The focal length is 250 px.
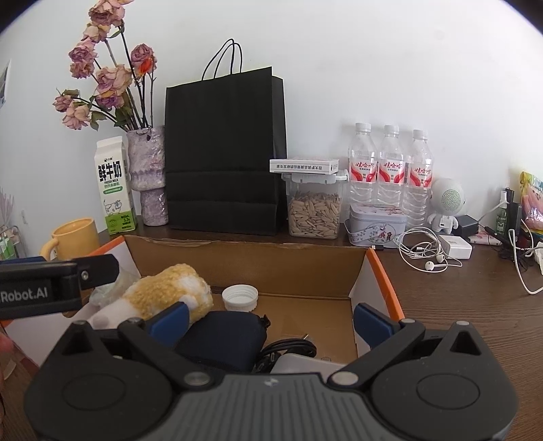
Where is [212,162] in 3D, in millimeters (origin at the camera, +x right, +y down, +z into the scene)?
(-119, -165, 475)

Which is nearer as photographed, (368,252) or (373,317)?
(373,317)

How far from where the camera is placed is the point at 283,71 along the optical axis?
18.19 inches

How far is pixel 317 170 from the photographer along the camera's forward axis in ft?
1.272

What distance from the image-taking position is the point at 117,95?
38.1 centimetres

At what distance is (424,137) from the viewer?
16.47 inches

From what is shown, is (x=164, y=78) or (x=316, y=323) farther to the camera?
(x=164, y=78)

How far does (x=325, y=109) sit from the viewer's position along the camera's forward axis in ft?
1.573

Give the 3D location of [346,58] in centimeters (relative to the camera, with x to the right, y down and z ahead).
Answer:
(16.1, -40.3, 41.7)

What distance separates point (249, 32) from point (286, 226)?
1.567 ft

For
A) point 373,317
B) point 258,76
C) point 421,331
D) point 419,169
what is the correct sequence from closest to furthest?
point 421,331 < point 373,317 < point 258,76 < point 419,169

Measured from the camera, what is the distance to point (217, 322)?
206 mm

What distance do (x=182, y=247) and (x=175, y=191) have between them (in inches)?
10.53

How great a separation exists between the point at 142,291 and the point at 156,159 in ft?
1.348

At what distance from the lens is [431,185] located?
44.6 centimetres

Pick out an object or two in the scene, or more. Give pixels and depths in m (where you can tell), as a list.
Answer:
- white screw cap (239, 297): 0.279 m
- coiled black cable (288, 348)
- dark blue soft pouch (224, 336): 0.190 m

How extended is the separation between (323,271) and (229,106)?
0.358 meters

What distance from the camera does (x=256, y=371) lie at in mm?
167
